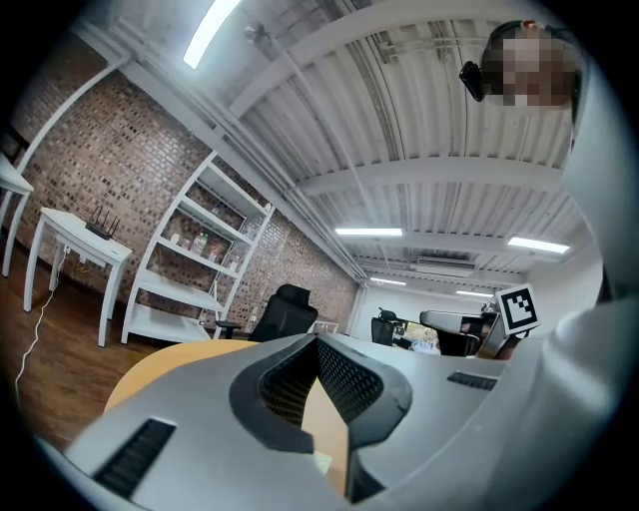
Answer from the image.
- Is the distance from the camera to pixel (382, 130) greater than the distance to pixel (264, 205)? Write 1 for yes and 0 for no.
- 0
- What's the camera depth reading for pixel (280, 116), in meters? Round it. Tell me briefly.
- 1.5m or so.
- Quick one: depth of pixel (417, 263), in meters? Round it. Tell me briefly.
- Approximately 3.4m.
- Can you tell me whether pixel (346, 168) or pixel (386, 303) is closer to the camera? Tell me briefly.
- pixel (346, 168)
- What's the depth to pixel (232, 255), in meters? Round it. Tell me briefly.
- The depth is 2.0m.
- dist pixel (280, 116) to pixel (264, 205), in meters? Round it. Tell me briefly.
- That's roughly 1.4m.
